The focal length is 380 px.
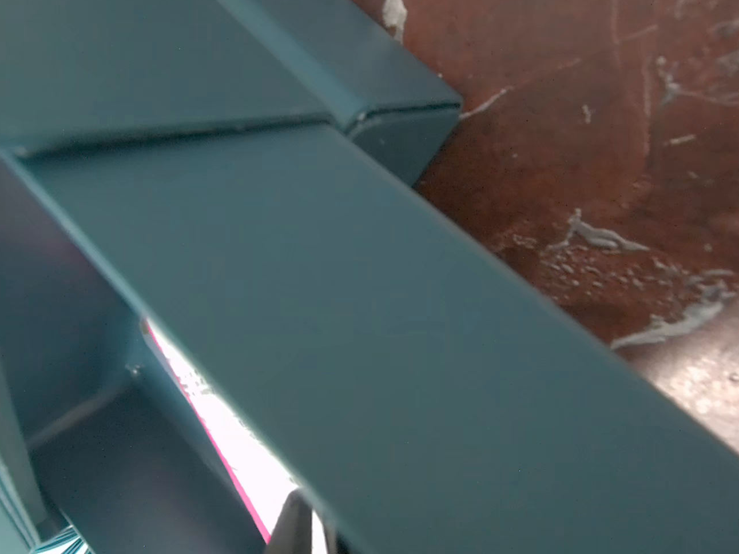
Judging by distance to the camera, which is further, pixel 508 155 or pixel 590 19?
pixel 508 155

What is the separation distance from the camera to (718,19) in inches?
4.37

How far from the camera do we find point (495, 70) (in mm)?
141

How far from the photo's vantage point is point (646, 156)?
127mm

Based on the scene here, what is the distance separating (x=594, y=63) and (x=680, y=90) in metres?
0.023

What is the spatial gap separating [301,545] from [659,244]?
0.434ft

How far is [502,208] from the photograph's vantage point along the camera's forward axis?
0.504 feet

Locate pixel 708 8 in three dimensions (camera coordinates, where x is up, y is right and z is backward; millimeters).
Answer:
(64, 86, -111)

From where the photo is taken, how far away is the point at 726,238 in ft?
0.407

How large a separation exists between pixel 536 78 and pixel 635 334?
3.45 inches

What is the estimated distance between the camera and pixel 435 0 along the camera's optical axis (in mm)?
143

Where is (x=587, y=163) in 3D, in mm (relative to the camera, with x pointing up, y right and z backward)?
(34, 69, -136)

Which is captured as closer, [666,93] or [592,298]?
[666,93]

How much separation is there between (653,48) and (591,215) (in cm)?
4.5

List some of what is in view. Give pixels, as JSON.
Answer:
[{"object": "seed bags", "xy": [225, 425]}]

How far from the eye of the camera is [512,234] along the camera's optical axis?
155 millimetres

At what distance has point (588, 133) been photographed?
0.436ft

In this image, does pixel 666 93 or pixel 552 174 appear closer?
pixel 666 93
